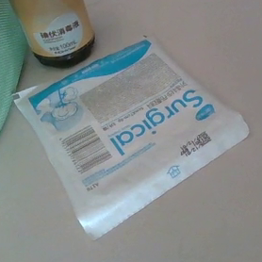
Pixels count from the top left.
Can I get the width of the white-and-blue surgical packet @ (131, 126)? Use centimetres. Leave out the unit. 9.3
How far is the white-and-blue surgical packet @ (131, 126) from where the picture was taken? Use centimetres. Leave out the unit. 20.5
